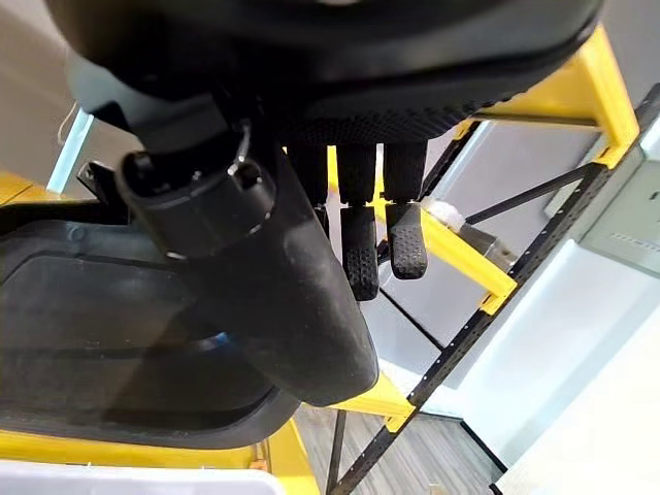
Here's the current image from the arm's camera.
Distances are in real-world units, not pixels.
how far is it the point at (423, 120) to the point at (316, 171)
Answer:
2.4 in
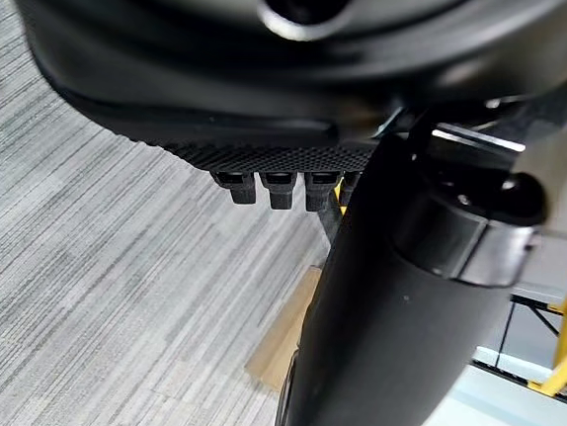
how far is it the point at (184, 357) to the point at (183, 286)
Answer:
8.8 in
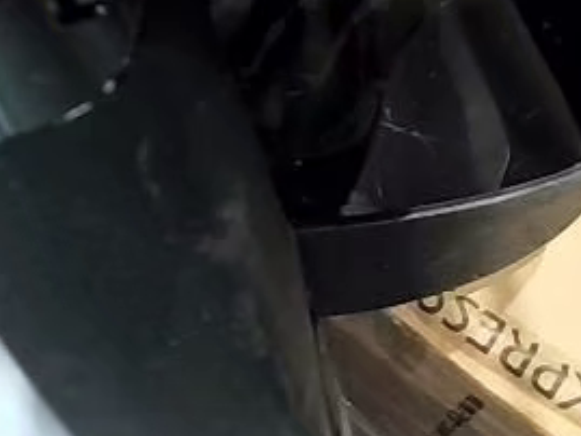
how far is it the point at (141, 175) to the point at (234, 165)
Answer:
0.5 in
